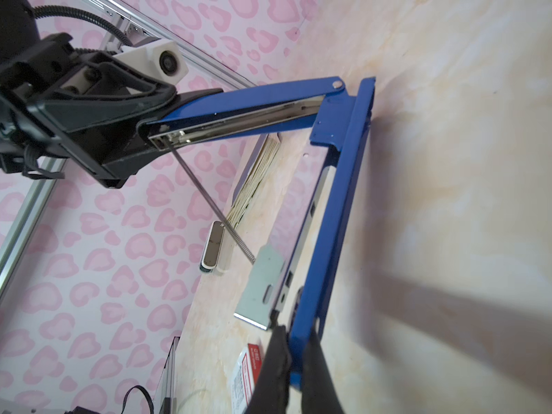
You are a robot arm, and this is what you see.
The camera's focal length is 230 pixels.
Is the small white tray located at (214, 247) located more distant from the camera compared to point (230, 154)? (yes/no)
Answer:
No
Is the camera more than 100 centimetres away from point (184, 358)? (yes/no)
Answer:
No
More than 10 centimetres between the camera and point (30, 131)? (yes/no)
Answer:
Yes
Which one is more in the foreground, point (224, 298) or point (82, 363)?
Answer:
Point (224, 298).
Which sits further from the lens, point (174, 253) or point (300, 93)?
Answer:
Point (174, 253) is more distant.
